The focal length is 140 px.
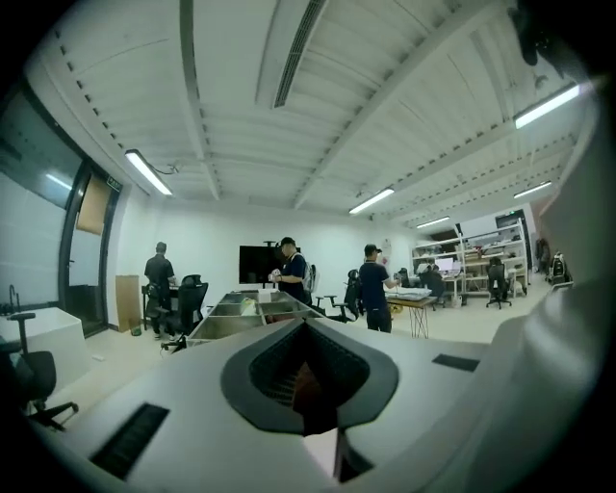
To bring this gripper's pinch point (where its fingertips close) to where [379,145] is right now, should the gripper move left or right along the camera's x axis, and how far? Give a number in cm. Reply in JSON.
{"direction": "right", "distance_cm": 111.0}

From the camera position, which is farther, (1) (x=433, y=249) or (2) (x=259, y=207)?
(1) (x=433, y=249)

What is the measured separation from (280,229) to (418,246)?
5.687 m

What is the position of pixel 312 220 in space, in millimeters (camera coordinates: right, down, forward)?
(195, -601, 3842)

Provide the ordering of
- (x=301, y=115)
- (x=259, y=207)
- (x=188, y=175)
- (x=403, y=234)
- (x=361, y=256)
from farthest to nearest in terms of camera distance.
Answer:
(x=403, y=234) → (x=361, y=256) → (x=259, y=207) → (x=188, y=175) → (x=301, y=115)

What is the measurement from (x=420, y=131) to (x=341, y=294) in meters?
3.838

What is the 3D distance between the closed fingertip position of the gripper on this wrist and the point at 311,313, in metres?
0.573

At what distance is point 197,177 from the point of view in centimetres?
231.9

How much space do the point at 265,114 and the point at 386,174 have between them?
2411 millimetres

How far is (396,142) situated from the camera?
169.4 cm

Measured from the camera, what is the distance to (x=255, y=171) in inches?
96.19

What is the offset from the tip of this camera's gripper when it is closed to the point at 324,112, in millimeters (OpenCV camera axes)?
(221, -1571, 1223)

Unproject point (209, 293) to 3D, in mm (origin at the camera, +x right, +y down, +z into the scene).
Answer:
(-2076, 1084, 2740)

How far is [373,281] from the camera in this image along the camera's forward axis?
1857mm

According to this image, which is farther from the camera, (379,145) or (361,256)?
(361,256)

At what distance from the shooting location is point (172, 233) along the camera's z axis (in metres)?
2.538

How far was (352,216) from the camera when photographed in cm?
439.2

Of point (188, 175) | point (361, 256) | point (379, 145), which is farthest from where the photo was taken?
point (361, 256)

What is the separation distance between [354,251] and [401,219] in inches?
108.77

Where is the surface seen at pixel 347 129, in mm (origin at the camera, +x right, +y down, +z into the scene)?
(546, -1452, 1533)

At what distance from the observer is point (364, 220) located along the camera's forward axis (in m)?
4.546

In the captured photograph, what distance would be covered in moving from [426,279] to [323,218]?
10.979ft

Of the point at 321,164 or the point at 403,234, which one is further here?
the point at 403,234

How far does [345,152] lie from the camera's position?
5.896 ft

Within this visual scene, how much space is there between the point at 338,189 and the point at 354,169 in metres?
0.714

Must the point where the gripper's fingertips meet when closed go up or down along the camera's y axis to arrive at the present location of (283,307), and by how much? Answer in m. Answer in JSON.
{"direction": "down", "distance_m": 0.304}

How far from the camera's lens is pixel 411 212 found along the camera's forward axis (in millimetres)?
4055
